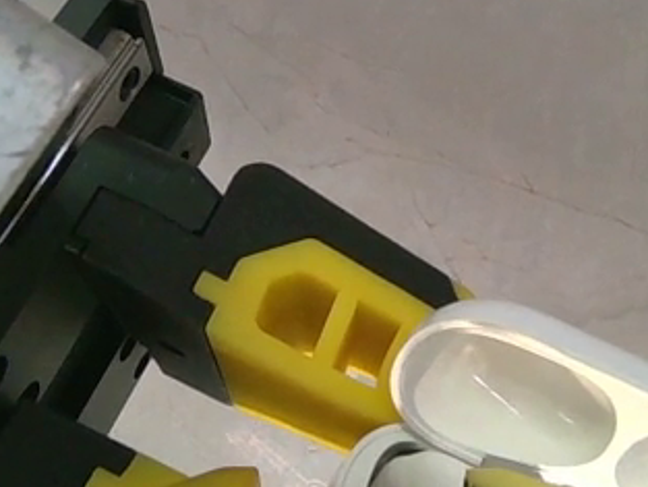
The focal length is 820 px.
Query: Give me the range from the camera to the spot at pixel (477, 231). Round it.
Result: The camera is 29 centimeters from the spot at pixel (477, 231).
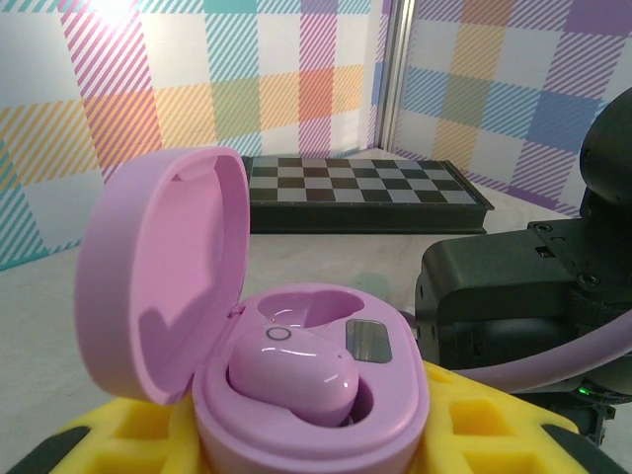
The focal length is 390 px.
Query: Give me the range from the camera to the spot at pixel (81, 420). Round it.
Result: The camera is 6 centimeters from the spot at pixel (81, 420).
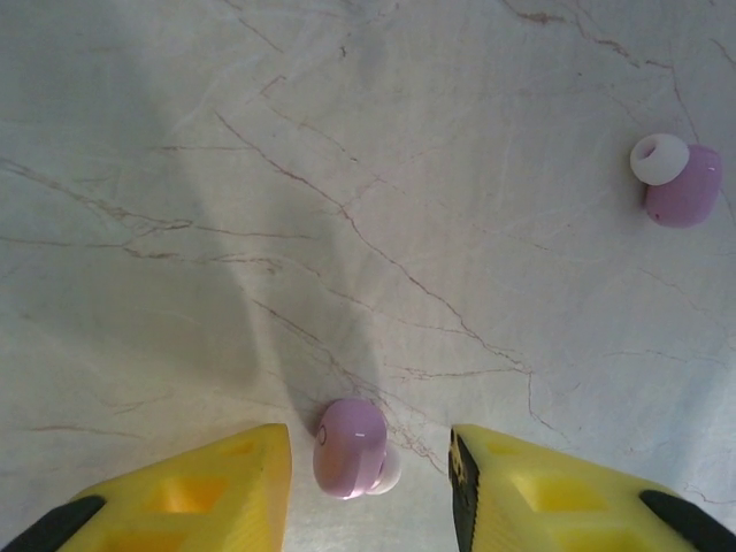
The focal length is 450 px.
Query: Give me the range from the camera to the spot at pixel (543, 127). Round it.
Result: The camera is 10 centimeters from the spot at pixel (543, 127).
